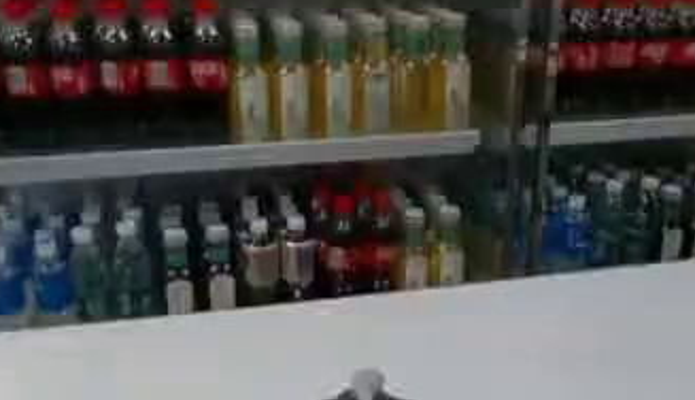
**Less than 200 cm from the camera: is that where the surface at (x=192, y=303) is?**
yes

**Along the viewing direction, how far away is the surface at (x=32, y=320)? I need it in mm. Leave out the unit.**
1150

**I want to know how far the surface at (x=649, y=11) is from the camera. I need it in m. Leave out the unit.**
1.338

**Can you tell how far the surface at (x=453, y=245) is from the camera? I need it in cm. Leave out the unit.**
133.7

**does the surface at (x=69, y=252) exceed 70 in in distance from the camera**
no

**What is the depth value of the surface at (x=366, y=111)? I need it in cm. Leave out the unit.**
122.6

